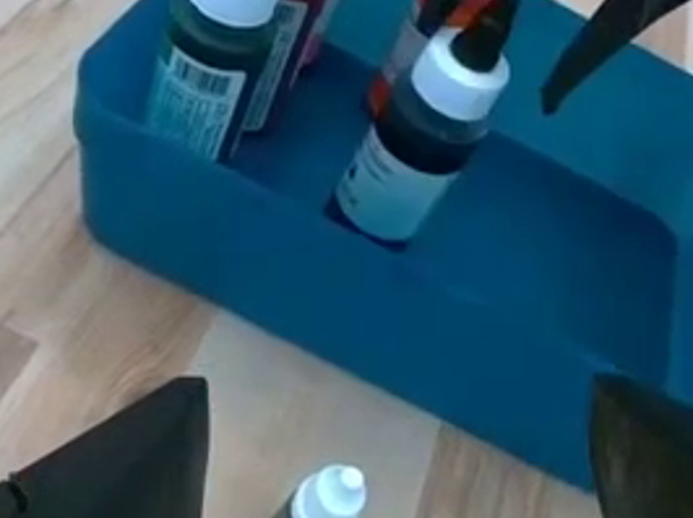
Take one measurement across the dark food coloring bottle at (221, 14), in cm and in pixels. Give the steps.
Physical span ≈ 3.1 cm
Edges: (172, 2), (273, 28)
Span in pixels = √((273 − 172)² + (28 − 2)²) = 104 px
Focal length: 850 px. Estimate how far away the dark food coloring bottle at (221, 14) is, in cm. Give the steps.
Distance = focal length × physical span / span in pixels = 850 × 3.1 / 104 = 25.3 cm
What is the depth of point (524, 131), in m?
0.406
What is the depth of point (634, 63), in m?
0.372
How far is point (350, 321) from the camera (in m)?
0.273
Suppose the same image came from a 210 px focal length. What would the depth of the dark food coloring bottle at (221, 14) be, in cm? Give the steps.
Distance = focal length × physical span / span in pixels = 210 × 3.1 / 104 = 6.3 cm
